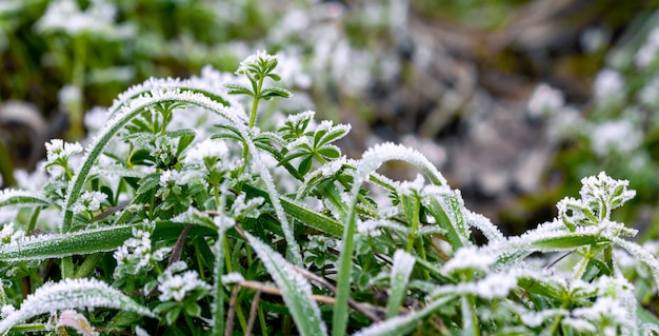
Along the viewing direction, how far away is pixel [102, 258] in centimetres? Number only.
36.1

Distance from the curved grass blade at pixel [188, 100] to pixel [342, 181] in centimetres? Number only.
6.0

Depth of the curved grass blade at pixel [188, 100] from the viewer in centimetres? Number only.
34.4

